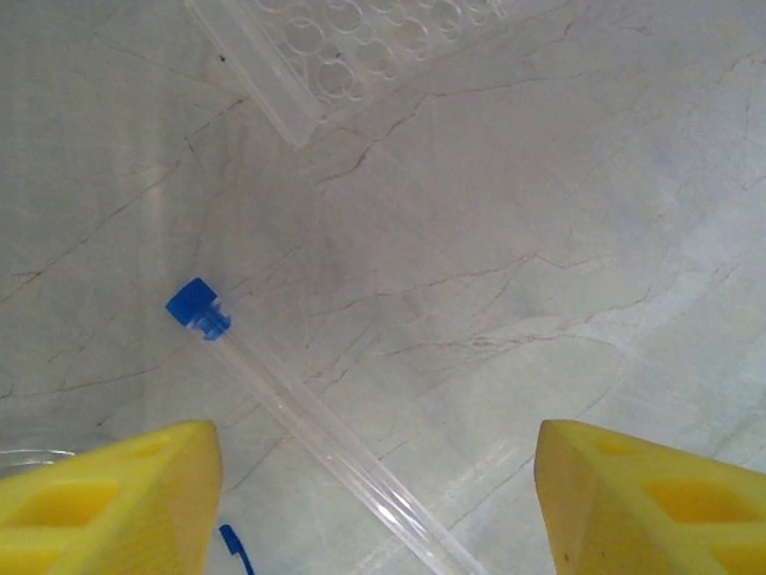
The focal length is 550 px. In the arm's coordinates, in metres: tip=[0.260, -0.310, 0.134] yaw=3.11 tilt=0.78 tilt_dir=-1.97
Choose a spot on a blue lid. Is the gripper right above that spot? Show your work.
Blue lid: pixel (194, 304)
Where the gripper would land: (273, 418)
Error right in the image: about -0.030 m
Error up in the image: about 0.038 m
Image right, in the arm's axes = (cos(yaw), sin(yaw)) = (cos(3.11), sin(3.11)) = (-1.000, 0.032)
Image up, in the arm's axes = (-sin(yaw), cos(yaw)) = (-0.032, -1.000)
Move = error right * image right + error up * image up = -0.030 * (-1.000, 0.032) + 0.038 * (-0.032, -1.000) = (0.029, -0.039) m
New position = tip + move = (0.260, -0.310) + (0.029, -0.039) = (0.289, -0.349) m
Length of the move = sqrt(0.029^2 + (-0.039)^2) = 0.049 m
Lined up (within 0.02 m)? 0.049 >= 0.02, so no
